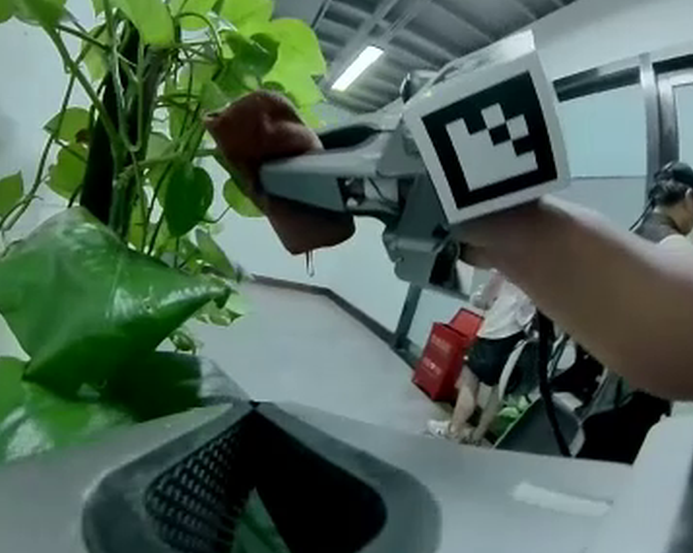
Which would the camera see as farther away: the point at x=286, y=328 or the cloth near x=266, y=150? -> It's the point at x=286, y=328.
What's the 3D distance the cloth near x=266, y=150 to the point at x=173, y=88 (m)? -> Approximately 0.327 metres.
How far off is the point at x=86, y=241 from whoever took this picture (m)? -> 0.126 metres from the camera.
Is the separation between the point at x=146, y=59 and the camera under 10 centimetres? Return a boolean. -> false
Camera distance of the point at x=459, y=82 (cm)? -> It's about 11.6 centimetres away.
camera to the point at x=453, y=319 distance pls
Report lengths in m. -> I'd say 2.797 metres.
